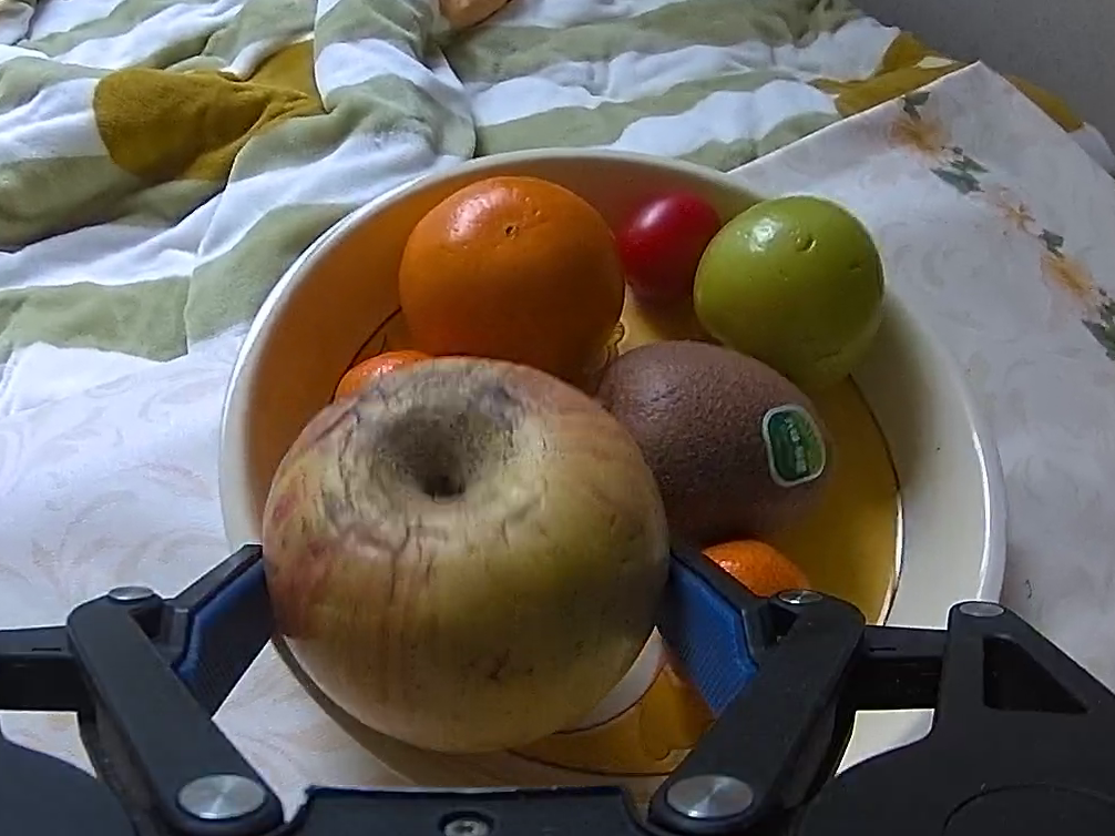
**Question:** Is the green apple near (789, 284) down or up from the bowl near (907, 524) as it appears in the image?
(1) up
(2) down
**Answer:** (1) up

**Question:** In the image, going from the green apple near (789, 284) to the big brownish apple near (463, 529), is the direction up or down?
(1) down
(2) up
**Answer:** (1) down

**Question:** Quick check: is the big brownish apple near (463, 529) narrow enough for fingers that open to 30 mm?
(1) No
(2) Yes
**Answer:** (1) No

